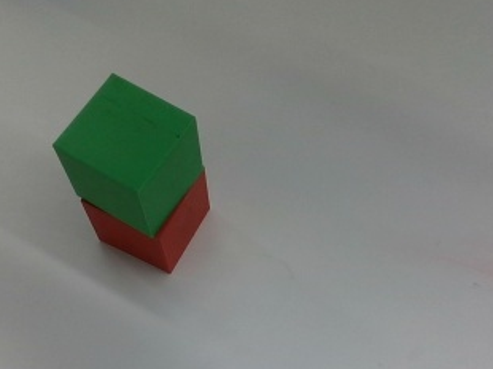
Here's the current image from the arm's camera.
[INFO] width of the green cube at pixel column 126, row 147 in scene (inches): 2.7
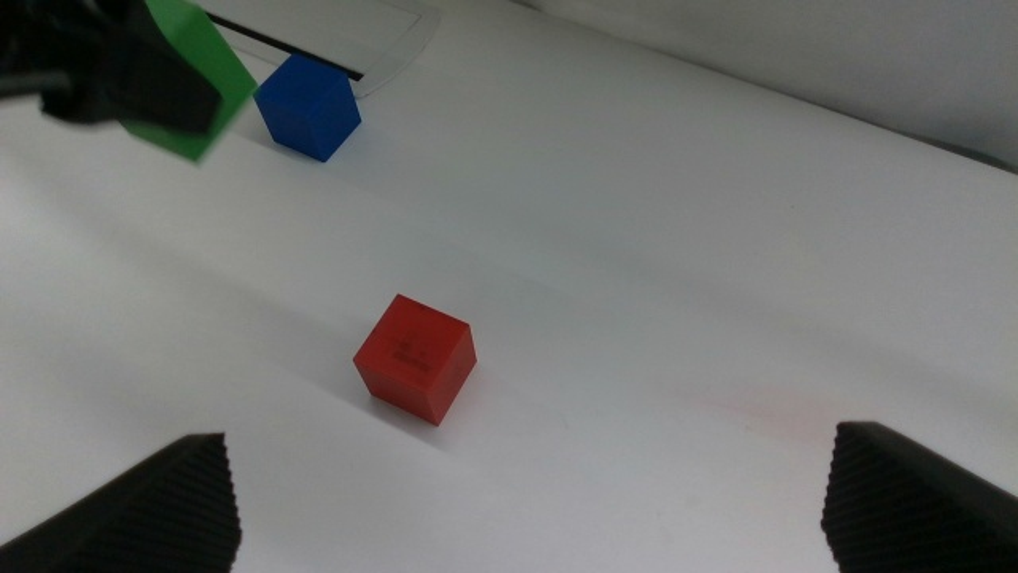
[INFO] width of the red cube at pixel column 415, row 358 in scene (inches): 2.5
